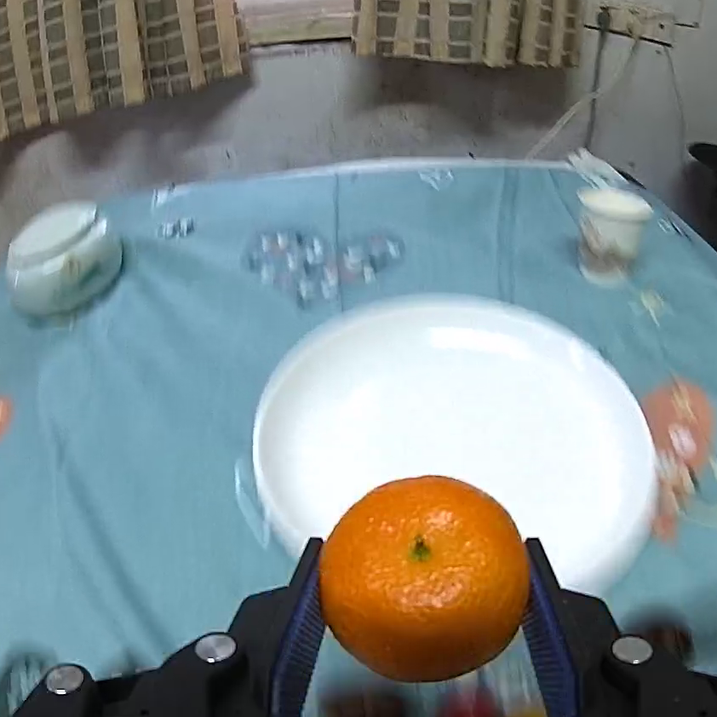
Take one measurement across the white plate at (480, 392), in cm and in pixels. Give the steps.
Actual size ≈ 25.9 cm
Edges: (257, 410), (653, 460)
Size in the image = √((653 − 257)² + (460 − 410)²) = 399 px
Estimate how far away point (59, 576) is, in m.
0.27
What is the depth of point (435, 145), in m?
1.10
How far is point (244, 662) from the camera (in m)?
0.07
